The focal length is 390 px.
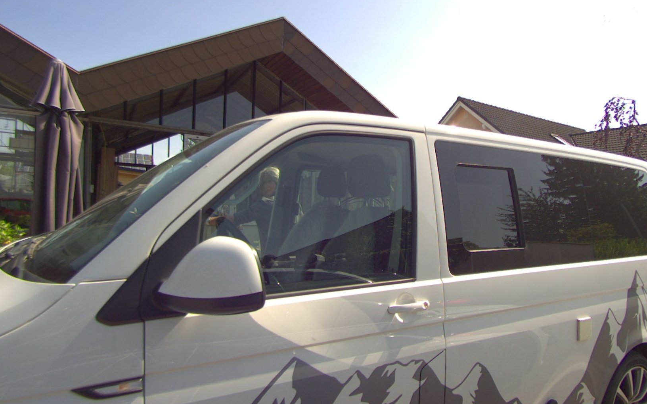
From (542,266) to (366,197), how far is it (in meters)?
1.03

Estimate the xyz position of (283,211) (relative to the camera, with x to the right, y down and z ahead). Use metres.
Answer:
(-0.31, 0.07, 2.99)

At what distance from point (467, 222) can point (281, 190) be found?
63.6 inches

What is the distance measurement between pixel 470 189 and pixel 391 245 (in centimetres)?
44

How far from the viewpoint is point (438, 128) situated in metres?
1.78

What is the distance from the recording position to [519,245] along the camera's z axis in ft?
6.27

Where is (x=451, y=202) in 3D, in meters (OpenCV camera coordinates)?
(0.55, 0.00, 1.67)

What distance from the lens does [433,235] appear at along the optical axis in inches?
56.4

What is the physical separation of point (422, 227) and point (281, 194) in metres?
1.74

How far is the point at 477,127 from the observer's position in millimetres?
1975

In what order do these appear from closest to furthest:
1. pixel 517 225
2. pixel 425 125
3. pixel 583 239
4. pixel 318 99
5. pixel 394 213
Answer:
pixel 318 99, pixel 394 213, pixel 425 125, pixel 517 225, pixel 583 239

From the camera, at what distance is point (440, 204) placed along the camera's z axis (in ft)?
5.47

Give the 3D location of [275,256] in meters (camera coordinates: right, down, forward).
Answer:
(-0.35, 0.38, 2.86)

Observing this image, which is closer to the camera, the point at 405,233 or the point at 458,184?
the point at 405,233

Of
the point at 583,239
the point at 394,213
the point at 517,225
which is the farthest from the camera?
the point at 583,239

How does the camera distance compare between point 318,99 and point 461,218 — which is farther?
point 461,218

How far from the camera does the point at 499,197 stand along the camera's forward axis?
175 centimetres

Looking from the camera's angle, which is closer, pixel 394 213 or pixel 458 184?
pixel 394 213

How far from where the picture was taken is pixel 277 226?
2.97 meters

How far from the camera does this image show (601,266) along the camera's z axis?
2.22m

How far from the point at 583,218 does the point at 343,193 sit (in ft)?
4.78

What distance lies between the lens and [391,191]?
1.65m

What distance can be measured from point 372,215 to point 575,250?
124cm
